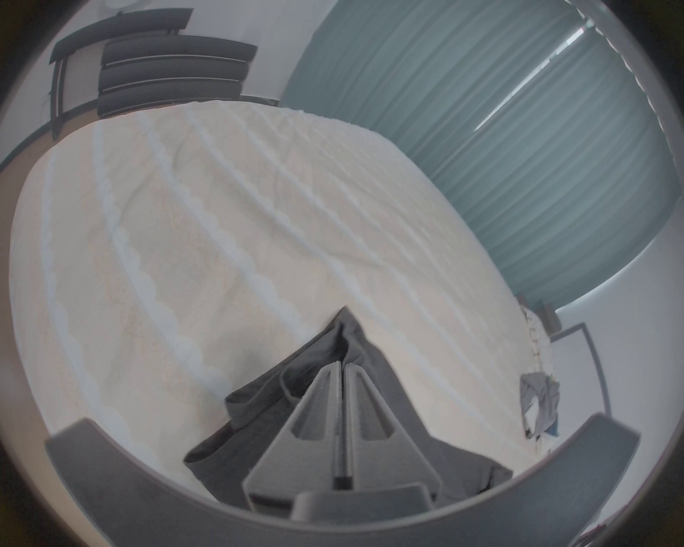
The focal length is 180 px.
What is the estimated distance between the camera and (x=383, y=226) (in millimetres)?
323

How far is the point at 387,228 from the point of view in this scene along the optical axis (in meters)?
0.328

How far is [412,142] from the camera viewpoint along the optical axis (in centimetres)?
117.9

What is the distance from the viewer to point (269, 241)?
0.176 m

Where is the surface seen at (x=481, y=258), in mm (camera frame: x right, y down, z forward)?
(694, -75, 776)

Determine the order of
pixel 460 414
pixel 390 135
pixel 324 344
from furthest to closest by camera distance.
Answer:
pixel 390 135, pixel 460 414, pixel 324 344

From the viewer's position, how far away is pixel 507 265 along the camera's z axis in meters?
1.216

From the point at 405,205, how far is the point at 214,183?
43.1 cm

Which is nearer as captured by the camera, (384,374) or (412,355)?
(384,374)

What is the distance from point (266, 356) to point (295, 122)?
19.32 inches

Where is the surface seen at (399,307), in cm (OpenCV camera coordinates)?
(7.9, 4.6, 23.9)

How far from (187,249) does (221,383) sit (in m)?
0.109

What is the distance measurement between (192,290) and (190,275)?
13mm

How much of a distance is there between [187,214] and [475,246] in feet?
3.503

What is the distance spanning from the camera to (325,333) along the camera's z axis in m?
0.165

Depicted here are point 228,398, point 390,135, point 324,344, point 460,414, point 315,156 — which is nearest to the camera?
point 228,398

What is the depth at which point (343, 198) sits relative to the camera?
0.298 metres

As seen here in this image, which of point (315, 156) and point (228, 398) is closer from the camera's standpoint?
point (228, 398)

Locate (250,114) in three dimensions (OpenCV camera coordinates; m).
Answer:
(-0.178, -0.314, 0.272)

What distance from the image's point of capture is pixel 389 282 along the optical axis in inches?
9.86

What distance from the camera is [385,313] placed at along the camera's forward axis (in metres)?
0.218

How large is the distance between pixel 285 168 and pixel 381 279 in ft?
0.724

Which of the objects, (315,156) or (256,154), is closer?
(256,154)
